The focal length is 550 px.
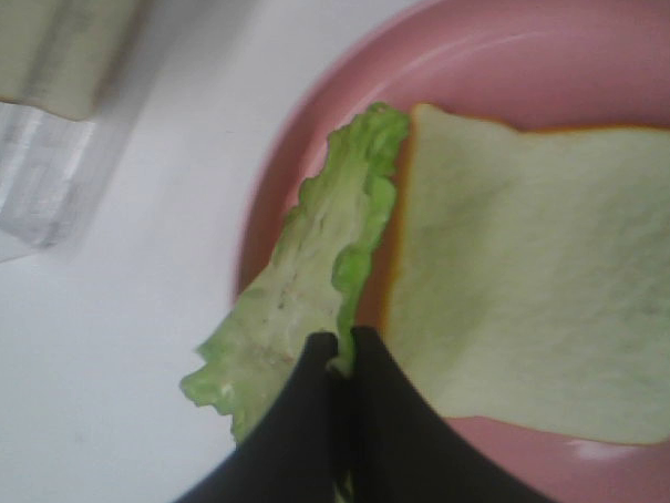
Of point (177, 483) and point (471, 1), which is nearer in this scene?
point (471, 1)

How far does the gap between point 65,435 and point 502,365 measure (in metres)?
0.194

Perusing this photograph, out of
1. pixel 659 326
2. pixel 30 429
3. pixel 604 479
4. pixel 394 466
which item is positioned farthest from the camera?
pixel 30 429

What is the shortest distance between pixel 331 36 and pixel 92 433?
20.0cm

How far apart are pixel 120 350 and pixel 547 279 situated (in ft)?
0.587

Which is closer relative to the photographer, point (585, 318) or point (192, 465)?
point (585, 318)

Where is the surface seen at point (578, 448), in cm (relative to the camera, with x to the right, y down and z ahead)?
(8.6, 6.9, 20.1)

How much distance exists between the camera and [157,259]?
0.240 metres

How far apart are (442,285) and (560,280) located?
36 millimetres

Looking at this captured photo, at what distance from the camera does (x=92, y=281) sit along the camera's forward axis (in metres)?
0.248

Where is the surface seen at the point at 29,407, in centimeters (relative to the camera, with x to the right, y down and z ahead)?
(-13.9, 7.1, 25.8)

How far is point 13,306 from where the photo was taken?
10.16 inches

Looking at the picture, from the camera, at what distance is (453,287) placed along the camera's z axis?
18.2 cm

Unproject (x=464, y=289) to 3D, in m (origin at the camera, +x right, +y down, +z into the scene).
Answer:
(0.042, 0.012, 0.181)

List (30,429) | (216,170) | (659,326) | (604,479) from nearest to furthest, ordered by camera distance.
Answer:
(659,326)
(604,479)
(216,170)
(30,429)

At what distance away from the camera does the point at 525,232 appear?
17.3 cm

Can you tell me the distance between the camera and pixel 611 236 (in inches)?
6.52

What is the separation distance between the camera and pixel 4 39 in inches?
6.75

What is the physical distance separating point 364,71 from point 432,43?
26 millimetres

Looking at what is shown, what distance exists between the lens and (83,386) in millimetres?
251

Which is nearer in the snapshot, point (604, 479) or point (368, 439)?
point (368, 439)

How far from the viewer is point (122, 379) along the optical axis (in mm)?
246

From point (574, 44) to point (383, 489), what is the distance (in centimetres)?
17.2
